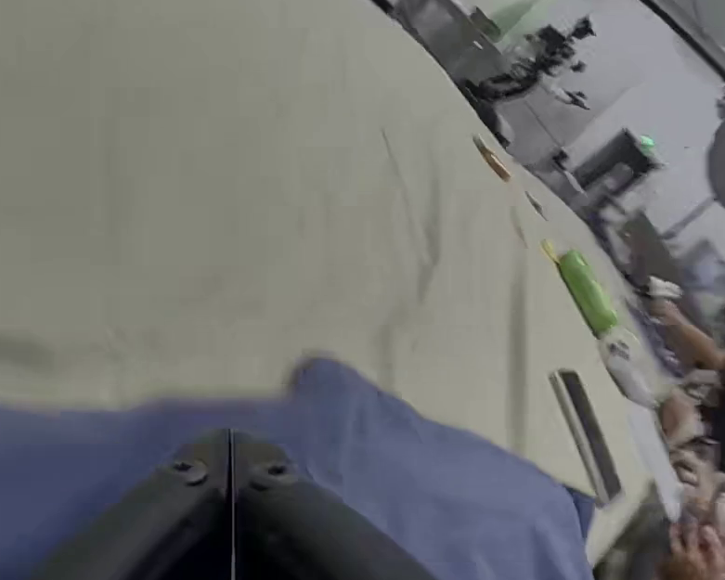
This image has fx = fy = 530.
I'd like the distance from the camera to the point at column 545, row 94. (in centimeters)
about 483.5 centimeters
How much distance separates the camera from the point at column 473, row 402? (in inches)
about 14.6 inches
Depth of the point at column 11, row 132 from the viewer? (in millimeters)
about 175 millimeters
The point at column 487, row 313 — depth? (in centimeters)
about 48.5 centimeters
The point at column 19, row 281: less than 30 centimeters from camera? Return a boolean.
true
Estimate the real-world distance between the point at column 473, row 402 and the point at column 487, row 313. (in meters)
about 0.132 meters
